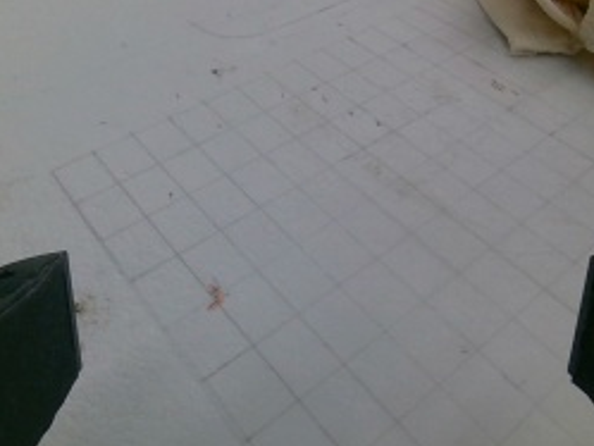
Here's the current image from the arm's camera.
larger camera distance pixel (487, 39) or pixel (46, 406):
pixel (487, 39)
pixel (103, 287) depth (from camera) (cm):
18.2
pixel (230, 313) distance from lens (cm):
17.8
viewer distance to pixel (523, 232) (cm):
21.1
